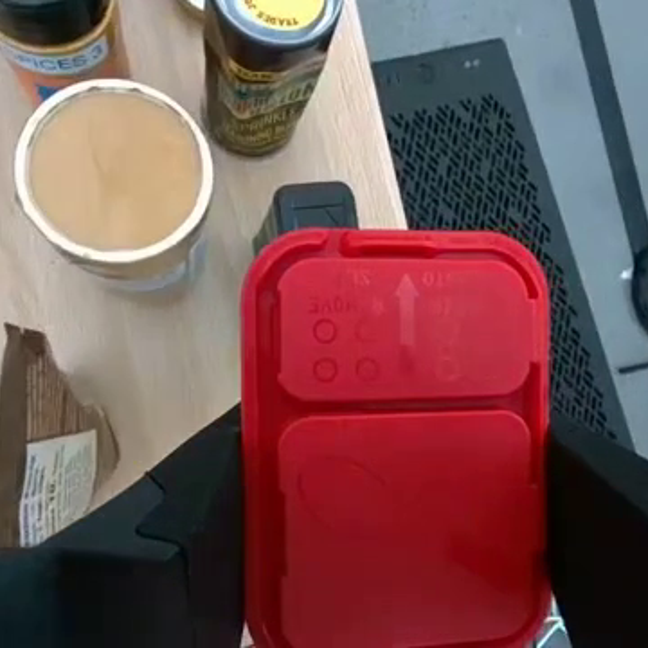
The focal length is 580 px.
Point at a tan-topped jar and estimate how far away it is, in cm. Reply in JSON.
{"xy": [112, 171], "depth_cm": 17.8}
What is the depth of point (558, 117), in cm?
139.2
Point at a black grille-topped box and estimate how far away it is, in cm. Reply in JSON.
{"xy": [515, 198], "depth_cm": 70.4}
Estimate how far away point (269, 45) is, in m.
0.204
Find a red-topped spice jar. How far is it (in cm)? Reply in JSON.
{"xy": [400, 432], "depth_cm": 8.4}
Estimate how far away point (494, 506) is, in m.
0.086
